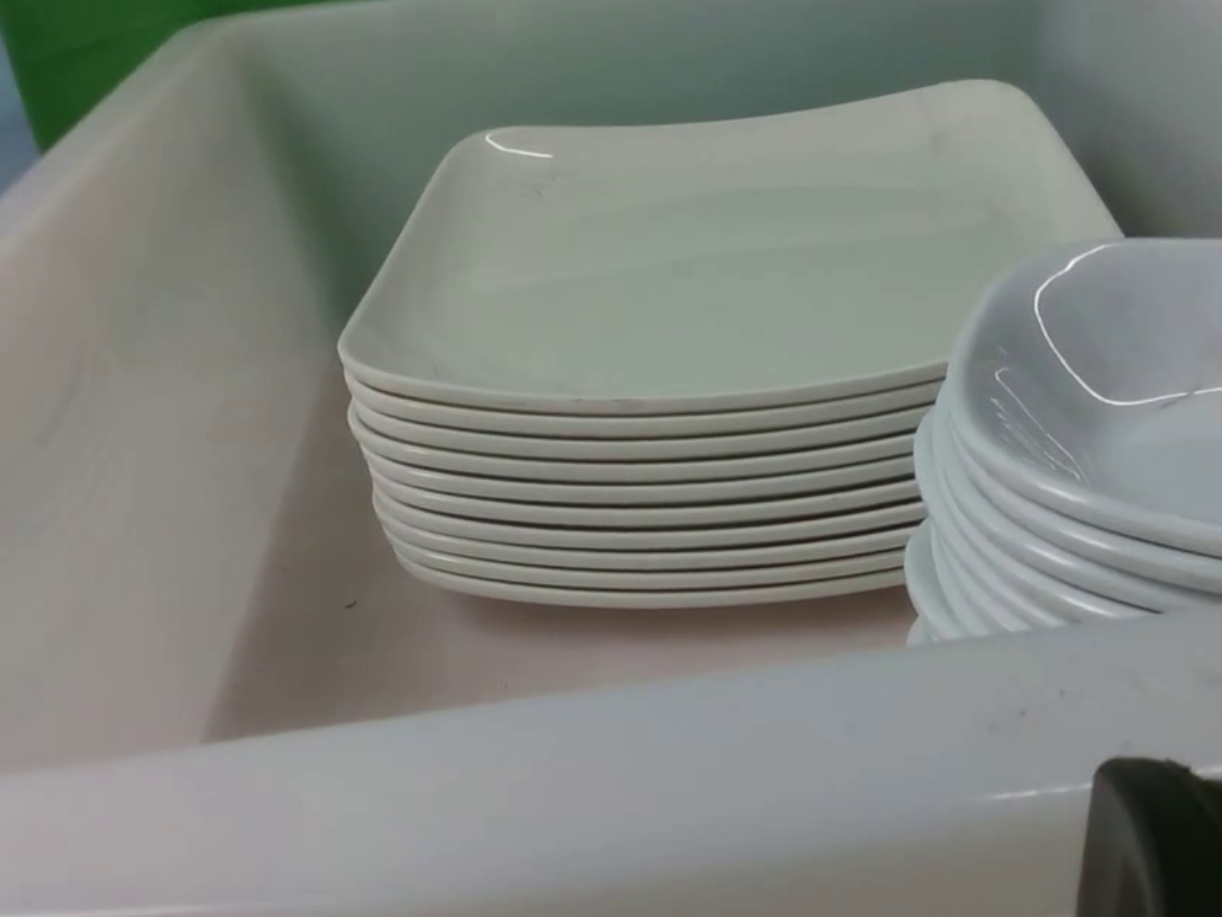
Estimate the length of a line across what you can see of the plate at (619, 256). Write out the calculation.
Actual size: about 23.6 cm
Edge pixels: (365, 295), (1111, 218)
Apparent size = sqrt((1111 - 365)^2 + (295 - 218)^2) = 750 px
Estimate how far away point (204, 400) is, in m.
0.415
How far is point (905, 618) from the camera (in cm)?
39.0
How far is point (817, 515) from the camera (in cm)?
35.9
